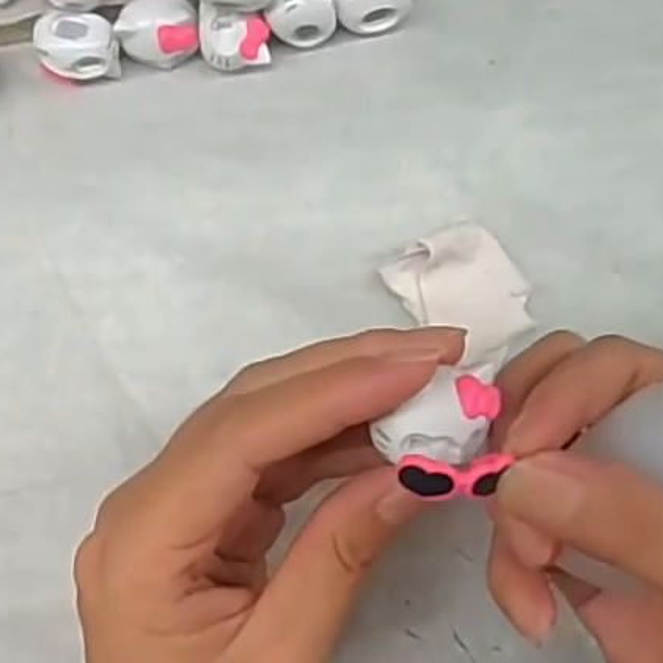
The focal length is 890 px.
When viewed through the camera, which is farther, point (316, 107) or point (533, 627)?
point (316, 107)

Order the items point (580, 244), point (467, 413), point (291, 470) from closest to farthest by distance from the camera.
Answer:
point (467, 413), point (291, 470), point (580, 244)

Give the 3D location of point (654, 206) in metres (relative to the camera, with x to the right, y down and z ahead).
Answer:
(0.100, -0.039, 0.273)

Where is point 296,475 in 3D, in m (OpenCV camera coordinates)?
(-0.008, 0.033, 0.208)

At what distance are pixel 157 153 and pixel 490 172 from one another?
10.5cm

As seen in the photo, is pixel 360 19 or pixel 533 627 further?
pixel 360 19

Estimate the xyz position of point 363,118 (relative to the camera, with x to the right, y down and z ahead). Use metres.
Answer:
(0.010, -0.068, 0.284)

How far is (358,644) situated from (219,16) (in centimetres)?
19.0

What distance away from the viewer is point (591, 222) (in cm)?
27.2

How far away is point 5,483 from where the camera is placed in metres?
0.27

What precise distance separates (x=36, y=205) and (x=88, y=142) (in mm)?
26

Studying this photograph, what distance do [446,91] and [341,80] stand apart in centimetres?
3.4

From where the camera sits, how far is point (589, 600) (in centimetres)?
21.9

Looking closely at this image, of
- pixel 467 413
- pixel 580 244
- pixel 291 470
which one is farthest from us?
pixel 580 244

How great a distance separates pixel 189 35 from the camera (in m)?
0.27

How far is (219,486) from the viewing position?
164mm

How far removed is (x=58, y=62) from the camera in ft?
0.89

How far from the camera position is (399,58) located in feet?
0.94

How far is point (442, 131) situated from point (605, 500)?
148 mm

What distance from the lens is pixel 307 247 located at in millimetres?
274

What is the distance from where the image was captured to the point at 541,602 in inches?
7.37

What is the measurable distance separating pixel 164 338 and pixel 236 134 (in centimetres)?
6.9
